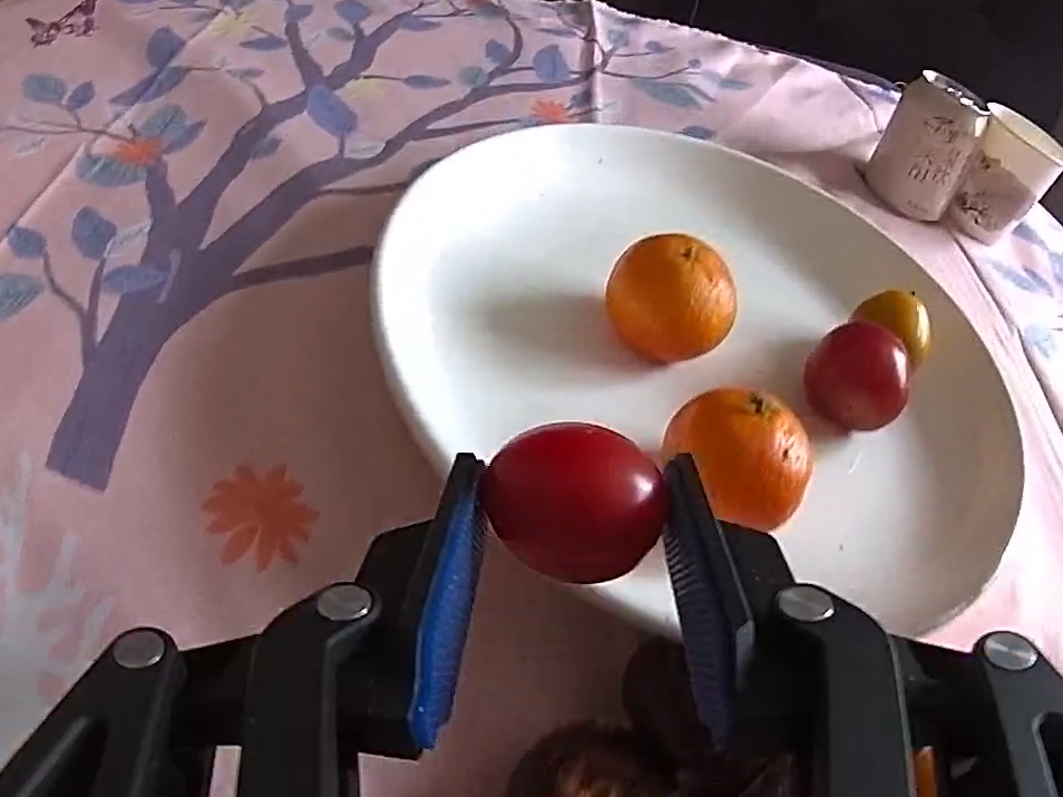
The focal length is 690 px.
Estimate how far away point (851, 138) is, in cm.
49.2
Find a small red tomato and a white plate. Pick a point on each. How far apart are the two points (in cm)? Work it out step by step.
Small red tomato: at (571, 496), depth: about 11.0 cm
White plate: at (497, 254), depth: about 26.5 cm
Offset in the image plane: about 5.9 cm
Depth offset = 26.5 - 11.0 = 15.5 cm
Straight-line distance = sqrt(offset in the image plane^2 + depth offset^2) = sqrt(5.9^2 + 15.5^2) = 16.6 cm
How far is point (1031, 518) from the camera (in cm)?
24.3
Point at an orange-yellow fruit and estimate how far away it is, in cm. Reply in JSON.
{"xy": [744, 440], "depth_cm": 18.0}
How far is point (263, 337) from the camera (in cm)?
21.8
